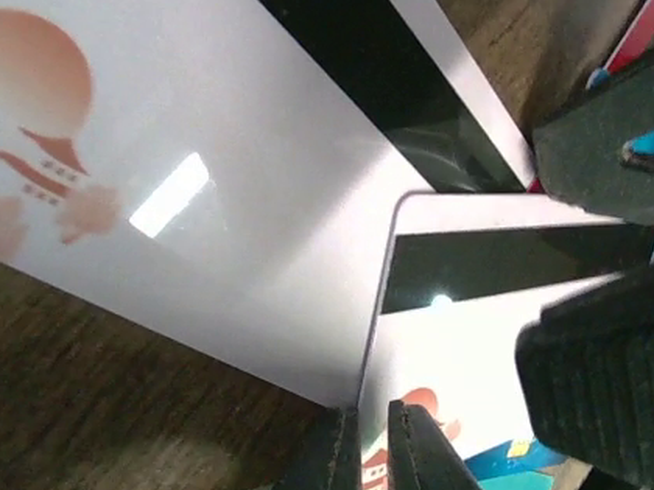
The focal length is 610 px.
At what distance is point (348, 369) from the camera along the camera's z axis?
9.3 centimetres

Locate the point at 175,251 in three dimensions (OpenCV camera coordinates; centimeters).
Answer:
(-1.7, 0.1, 6.9)

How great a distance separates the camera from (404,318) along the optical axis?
3.82 inches

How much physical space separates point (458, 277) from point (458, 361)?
0.02 metres

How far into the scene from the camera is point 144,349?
0.07 metres

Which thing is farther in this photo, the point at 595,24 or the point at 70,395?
the point at 595,24

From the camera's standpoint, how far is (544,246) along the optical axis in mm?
115

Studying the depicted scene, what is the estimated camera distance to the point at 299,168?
7.5 centimetres

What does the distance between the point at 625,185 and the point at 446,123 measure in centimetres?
3.6

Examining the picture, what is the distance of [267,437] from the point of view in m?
0.09

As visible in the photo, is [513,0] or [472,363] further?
[472,363]

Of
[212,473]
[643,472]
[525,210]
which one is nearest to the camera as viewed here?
[643,472]

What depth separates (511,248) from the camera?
0.357 feet

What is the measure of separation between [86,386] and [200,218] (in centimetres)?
2.2

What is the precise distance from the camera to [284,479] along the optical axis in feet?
0.23

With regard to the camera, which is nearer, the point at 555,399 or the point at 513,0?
the point at 555,399

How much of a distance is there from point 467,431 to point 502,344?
1.9cm

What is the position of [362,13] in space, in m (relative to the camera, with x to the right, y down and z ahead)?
(0.004, -0.028, 0.073)

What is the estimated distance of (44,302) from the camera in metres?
0.06

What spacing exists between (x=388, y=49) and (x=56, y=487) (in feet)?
0.21

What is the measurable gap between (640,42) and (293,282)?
85 millimetres

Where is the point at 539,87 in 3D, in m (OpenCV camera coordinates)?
(0.036, -0.026, 0.099)

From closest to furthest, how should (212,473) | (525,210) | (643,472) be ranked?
(643,472)
(212,473)
(525,210)
